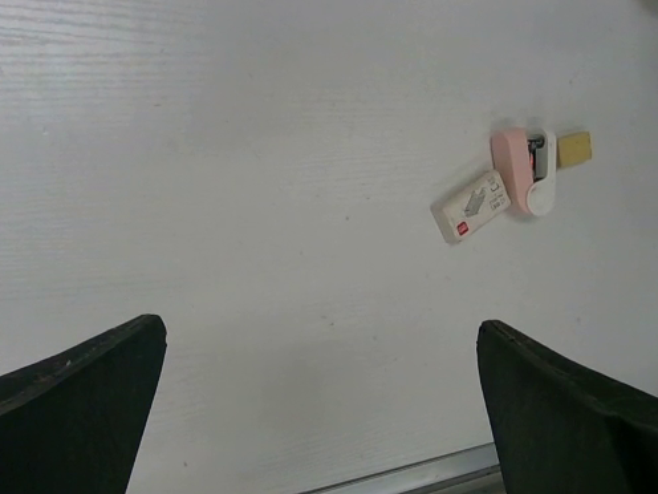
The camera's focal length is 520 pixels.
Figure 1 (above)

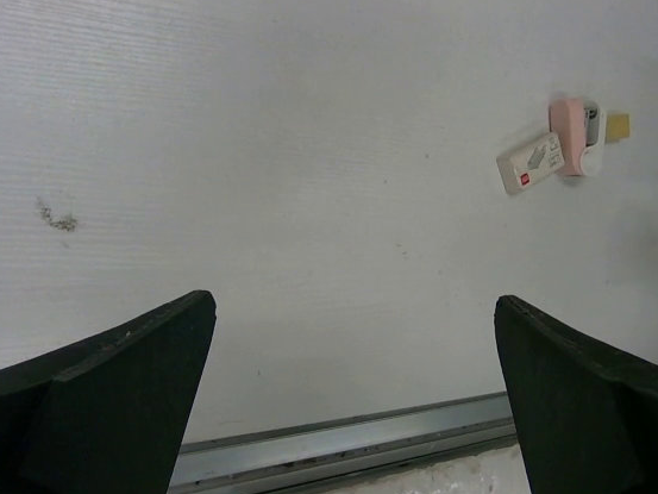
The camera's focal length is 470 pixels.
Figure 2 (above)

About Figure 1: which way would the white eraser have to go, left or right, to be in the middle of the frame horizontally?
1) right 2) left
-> 2
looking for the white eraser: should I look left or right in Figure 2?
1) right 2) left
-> 1
